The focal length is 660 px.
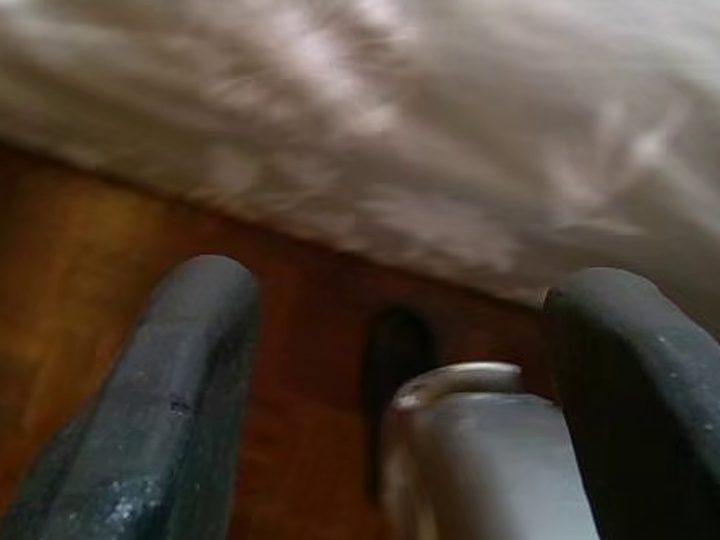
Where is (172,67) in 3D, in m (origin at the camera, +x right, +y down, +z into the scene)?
(-0.073, -0.078, 0.251)

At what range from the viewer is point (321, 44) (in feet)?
0.798

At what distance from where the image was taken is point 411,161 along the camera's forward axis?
0.261 metres

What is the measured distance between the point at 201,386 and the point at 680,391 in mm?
49

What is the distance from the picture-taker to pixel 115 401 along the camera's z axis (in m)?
0.063

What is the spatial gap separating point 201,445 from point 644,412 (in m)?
0.047

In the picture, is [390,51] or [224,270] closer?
[224,270]

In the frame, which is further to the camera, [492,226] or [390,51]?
[492,226]

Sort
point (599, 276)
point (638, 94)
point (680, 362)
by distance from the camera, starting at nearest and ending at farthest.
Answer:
point (680, 362) < point (599, 276) < point (638, 94)

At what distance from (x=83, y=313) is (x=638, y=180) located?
0.622 meters

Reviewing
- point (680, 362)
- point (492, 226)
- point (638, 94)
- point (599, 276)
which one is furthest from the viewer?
point (492, 226)

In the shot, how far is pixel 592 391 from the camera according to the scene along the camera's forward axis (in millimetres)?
88

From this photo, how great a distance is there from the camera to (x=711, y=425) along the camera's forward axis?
0.063 m

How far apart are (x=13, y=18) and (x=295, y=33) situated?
0.111m

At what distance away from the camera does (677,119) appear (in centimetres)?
23.9

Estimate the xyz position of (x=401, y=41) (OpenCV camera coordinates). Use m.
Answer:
(0.015, -0.084, 0.240)

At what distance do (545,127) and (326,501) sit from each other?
1.783ft

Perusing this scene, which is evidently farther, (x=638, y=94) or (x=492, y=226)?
(x=492, y=226)

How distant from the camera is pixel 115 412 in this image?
0.062 metres

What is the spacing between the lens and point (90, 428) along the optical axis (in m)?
0.061

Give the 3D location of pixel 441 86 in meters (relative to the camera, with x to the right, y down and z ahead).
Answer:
(0.030, -0.068, 0.243)

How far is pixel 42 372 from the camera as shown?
0.709m
